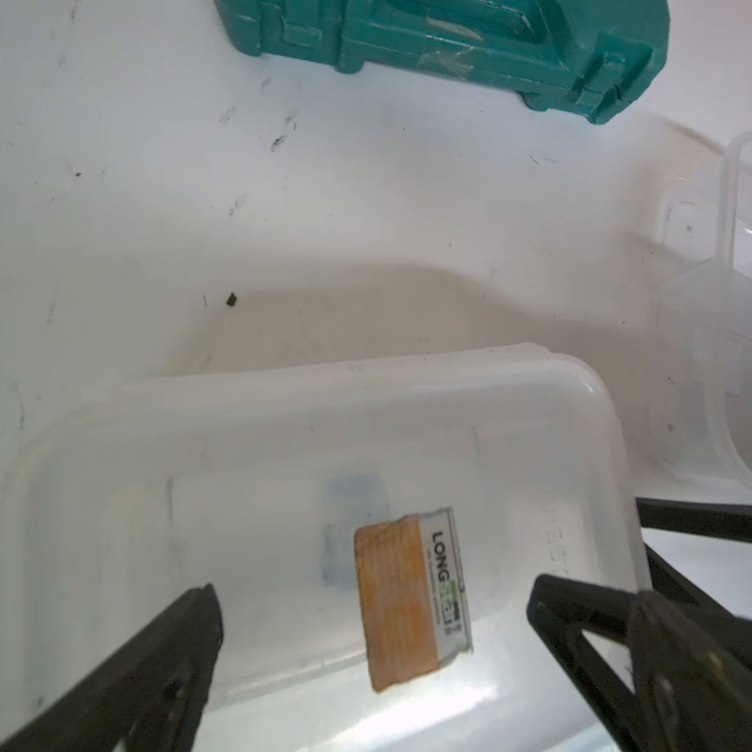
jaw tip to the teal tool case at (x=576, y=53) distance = 26 centimetres
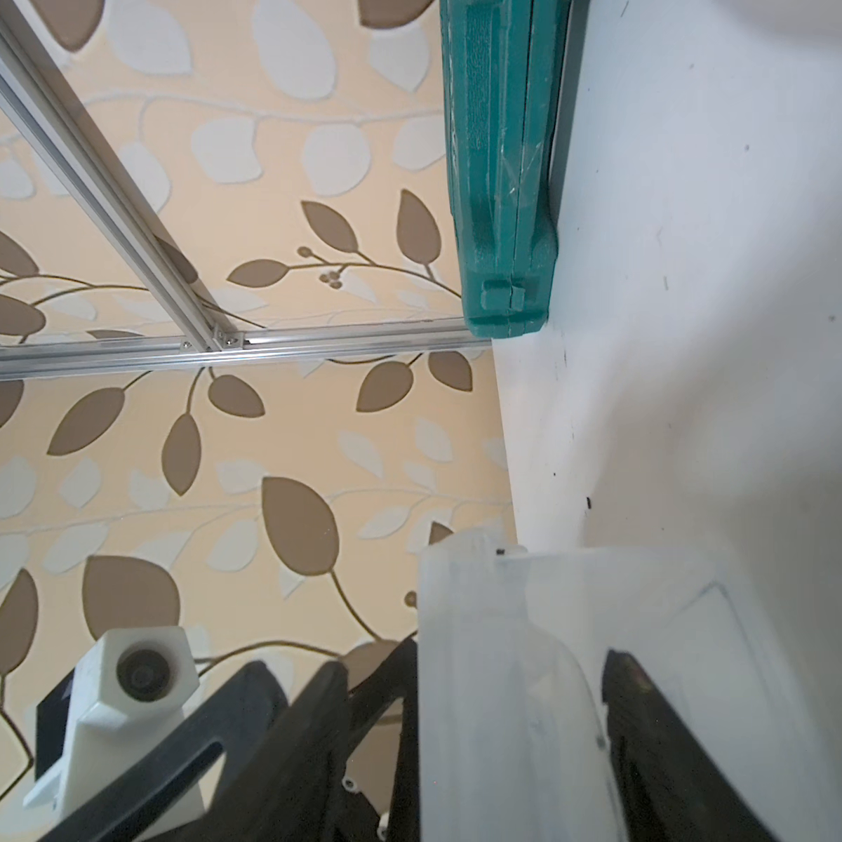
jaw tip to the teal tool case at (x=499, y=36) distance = 21 centimetres
